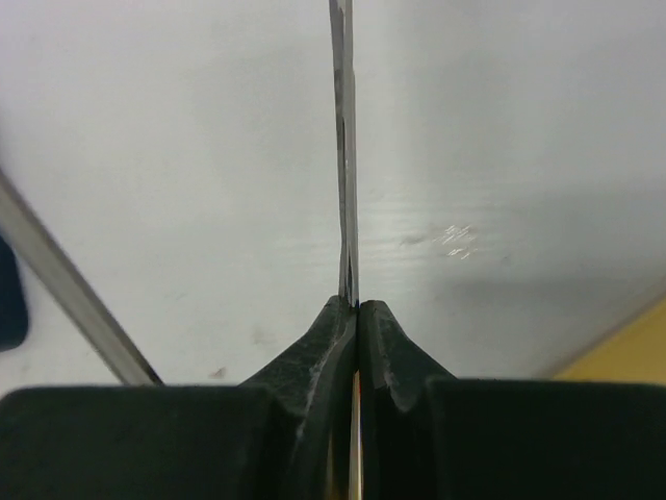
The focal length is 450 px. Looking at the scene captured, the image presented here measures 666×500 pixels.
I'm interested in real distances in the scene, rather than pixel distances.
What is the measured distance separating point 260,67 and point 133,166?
0.346 feet

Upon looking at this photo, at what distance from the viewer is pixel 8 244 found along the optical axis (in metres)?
0.337

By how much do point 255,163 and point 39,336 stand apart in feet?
0.681

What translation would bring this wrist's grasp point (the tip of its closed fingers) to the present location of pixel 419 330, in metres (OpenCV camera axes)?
(0.037, 0.024, 0.082)

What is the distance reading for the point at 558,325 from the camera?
0.677 feet

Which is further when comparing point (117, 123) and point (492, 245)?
point (117, 123)

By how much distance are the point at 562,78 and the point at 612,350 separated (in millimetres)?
128

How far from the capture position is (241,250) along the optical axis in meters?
0.269

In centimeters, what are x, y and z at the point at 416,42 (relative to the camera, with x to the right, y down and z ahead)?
(4.3, -10.7, 22.8)

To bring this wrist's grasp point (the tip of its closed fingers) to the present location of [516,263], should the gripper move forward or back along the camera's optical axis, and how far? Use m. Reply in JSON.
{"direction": "forward", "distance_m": 0.064}

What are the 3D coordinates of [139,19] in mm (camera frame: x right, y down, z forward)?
(-121, -146, 292)

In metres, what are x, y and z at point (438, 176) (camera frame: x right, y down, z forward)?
(0.054, -0.037, 0.226)

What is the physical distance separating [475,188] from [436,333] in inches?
2.99

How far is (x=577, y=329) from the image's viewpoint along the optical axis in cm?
20.3

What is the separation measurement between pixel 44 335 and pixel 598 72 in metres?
0.377

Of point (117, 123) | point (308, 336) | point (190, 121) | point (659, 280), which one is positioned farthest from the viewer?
point (117, 123)

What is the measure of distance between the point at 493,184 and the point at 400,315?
8.1 centimetres

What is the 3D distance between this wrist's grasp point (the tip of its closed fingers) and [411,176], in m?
0.104

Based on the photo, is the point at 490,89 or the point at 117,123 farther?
the point at 117,123

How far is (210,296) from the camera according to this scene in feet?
0.909

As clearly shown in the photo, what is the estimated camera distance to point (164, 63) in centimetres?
28.6

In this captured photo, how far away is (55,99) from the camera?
31.9 cm

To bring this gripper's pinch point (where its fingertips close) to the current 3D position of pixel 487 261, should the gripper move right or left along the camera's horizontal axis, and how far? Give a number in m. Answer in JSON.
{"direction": "right", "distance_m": 0.068}

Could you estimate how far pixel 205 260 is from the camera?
278mm

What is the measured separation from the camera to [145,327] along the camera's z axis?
11.66 inches

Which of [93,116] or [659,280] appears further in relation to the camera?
[93,116]

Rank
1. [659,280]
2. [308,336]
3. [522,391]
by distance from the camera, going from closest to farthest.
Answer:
[522,391], [308,336], [659,280]
